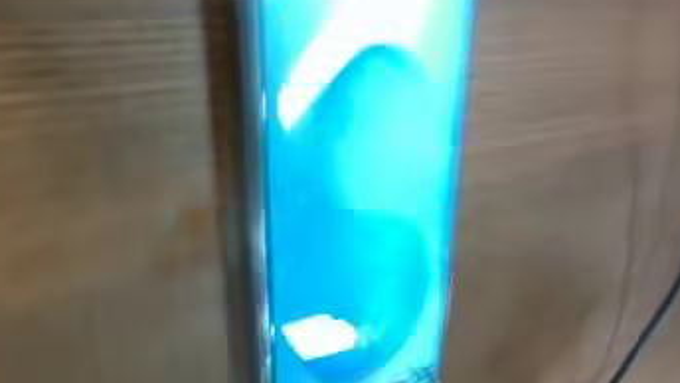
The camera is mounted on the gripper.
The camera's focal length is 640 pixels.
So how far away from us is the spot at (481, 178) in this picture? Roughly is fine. 209 millimetres
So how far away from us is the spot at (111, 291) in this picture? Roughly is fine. 122 millimetres
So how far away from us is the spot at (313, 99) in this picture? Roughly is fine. 139 millimetres
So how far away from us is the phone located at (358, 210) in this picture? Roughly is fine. 159 millimetres
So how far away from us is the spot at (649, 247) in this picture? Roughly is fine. 334 millimetres
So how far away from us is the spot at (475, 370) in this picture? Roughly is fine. 243 millimetres
